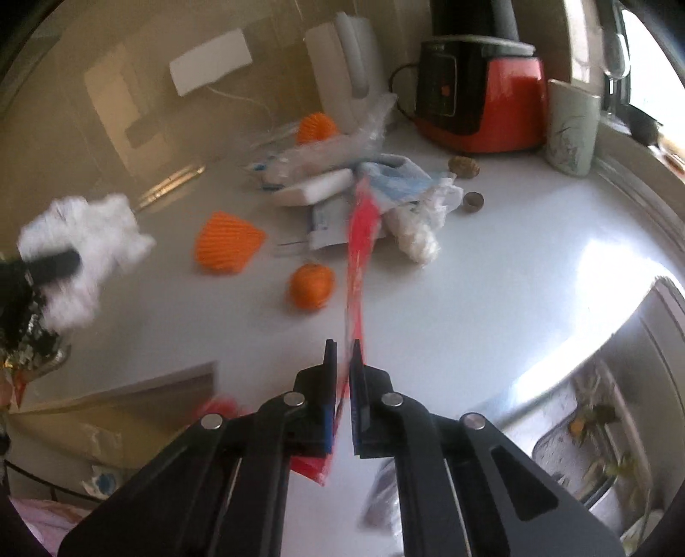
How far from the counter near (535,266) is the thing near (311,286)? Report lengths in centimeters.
19.4
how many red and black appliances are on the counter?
there's one.
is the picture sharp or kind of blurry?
kind of blurry, with some motion blur
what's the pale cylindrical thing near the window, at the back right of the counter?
a mug or cup
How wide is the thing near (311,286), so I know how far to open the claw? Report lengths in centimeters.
3.7
